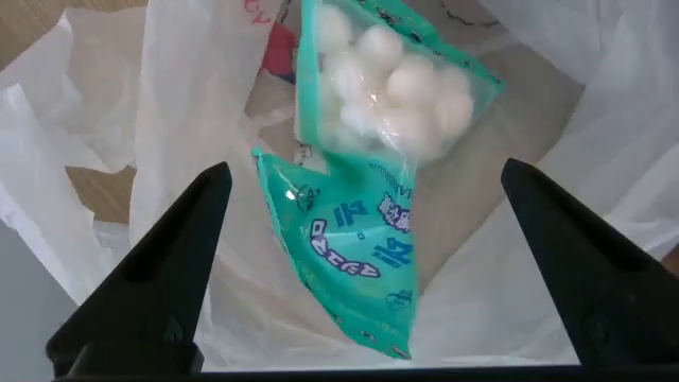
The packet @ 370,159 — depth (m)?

0.166 metres

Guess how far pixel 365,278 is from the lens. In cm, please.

14.2 centimetres

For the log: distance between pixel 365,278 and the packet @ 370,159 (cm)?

5.6 centimetres

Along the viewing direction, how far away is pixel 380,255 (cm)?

14.3 centimetres

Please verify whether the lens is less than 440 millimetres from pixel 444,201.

Yes

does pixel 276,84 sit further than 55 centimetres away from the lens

No

